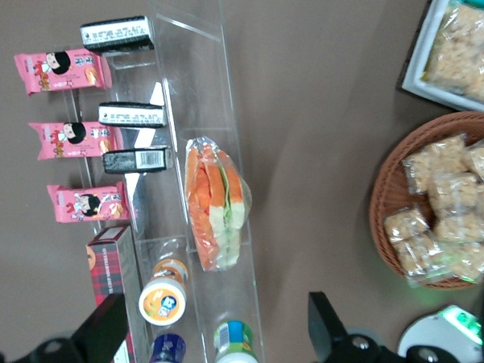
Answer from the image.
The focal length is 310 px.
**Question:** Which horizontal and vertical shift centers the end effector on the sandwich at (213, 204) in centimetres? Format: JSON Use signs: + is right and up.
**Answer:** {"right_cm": -1.3, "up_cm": 2.5}

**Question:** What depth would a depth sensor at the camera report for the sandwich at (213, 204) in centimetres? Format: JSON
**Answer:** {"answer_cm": 26.5}

